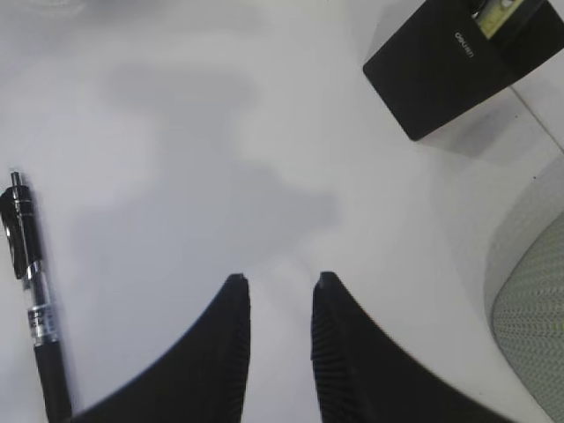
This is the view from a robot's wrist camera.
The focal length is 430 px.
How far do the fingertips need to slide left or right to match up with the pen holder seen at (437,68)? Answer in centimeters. right by 11 centimetres
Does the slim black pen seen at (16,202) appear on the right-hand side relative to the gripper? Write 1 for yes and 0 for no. 0
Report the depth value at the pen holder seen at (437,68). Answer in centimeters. 29 centimetres
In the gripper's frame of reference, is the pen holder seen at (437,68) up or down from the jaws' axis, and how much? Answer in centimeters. up by 3 centimetres
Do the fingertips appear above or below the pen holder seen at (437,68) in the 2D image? below
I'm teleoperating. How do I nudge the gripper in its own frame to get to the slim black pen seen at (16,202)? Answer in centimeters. left by 14 centimetres, down by 3 centimetres, forward by 11 centimetres
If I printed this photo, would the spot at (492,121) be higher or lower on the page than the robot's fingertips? higher
